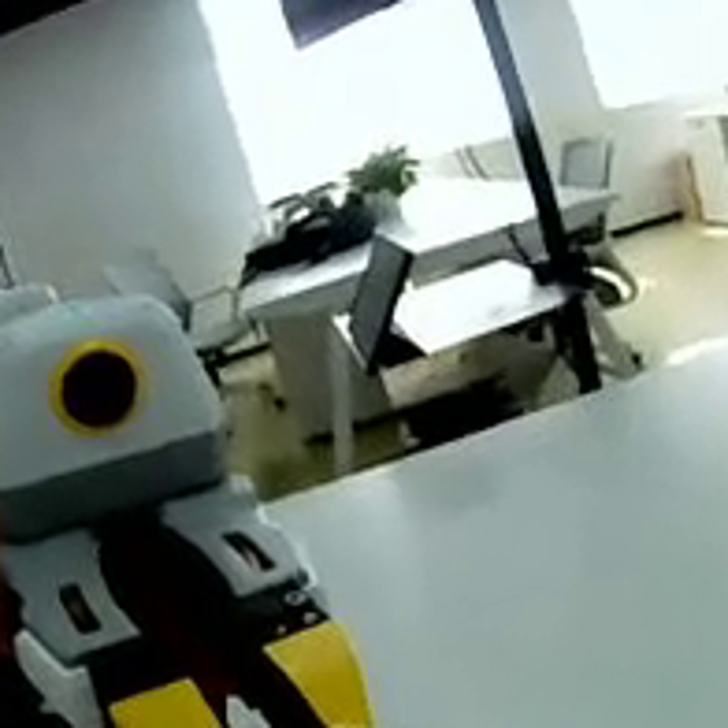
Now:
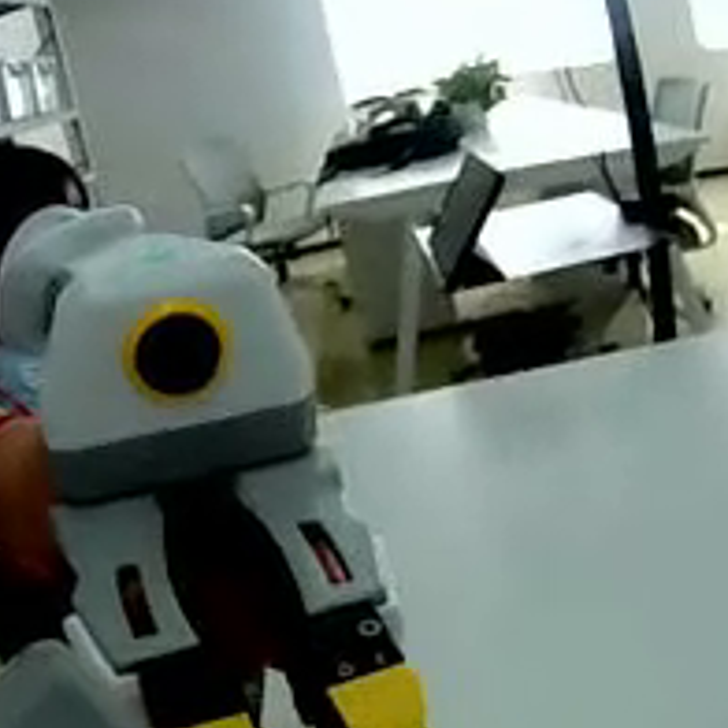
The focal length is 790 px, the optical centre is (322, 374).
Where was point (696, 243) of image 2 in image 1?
[617, 299]
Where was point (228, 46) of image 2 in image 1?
[141, 158]
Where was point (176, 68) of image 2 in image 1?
[92, 184]
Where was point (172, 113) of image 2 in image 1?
[92, 229]
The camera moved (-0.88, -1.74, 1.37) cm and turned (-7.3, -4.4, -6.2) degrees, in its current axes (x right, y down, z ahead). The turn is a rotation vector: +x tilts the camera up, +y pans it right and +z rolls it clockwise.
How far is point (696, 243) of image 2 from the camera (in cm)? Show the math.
Match in image 1: (617, 299)
Lens distortion: too large to triangulate
Depth by eye ~ 238.0 cm
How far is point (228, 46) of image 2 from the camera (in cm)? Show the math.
Match in image 1: (141, 158)
Lens distortion: too large to triangulate
Depth by eye ~ 409.1 cm
